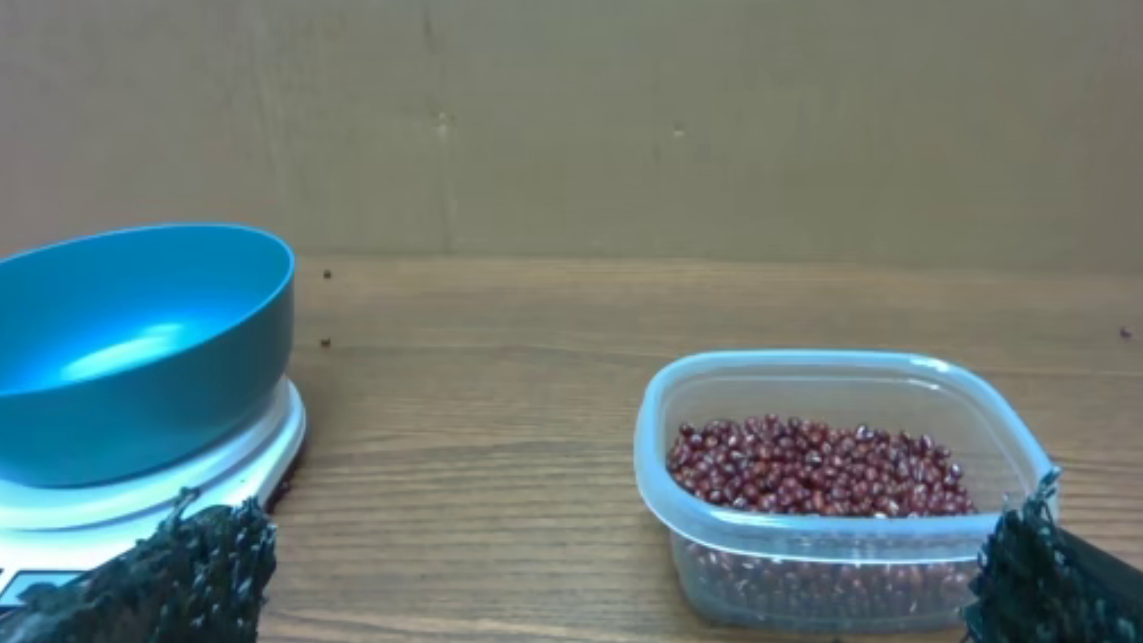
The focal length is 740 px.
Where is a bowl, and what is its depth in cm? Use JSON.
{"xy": [797, 573], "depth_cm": 26.1}
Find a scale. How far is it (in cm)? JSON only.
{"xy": [7, 537], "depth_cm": 30.6}
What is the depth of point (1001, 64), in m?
0.55
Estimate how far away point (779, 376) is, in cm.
34.8
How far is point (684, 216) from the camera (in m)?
0.61
